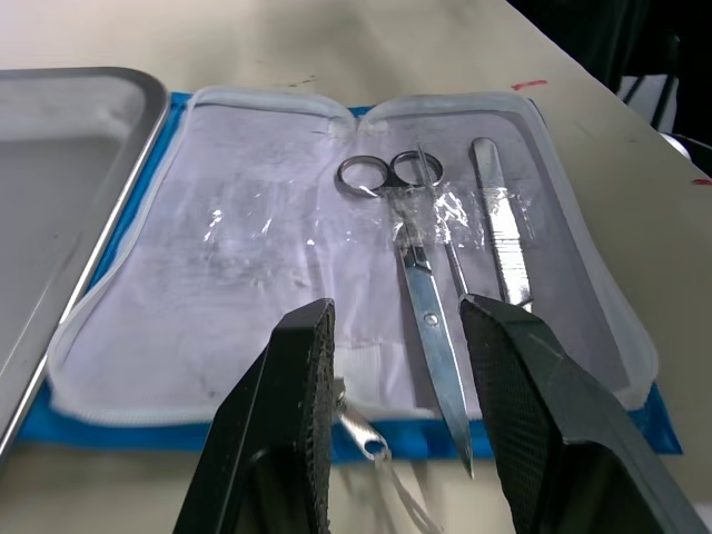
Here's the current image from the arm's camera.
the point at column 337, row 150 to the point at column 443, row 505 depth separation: 84 mm.
